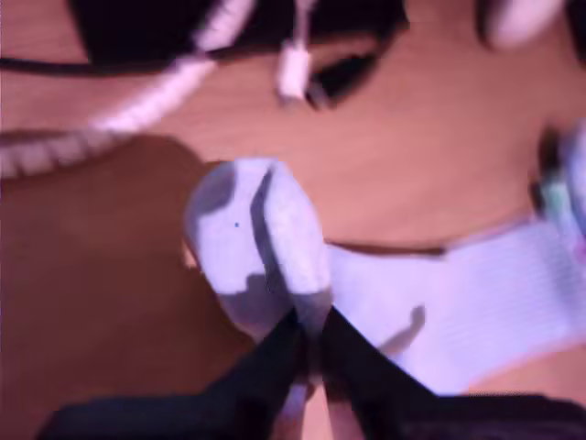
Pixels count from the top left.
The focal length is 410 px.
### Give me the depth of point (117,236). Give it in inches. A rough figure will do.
6 in from the camera.

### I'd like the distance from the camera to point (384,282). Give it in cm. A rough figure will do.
Somewhere near 19 cm.

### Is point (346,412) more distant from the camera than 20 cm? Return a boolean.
false

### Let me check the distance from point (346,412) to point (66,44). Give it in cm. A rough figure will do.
Estimated: 18 cm.

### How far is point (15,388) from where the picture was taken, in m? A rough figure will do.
Around 0.14 m.

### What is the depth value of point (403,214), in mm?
It's roughly 219 mm from the lens.

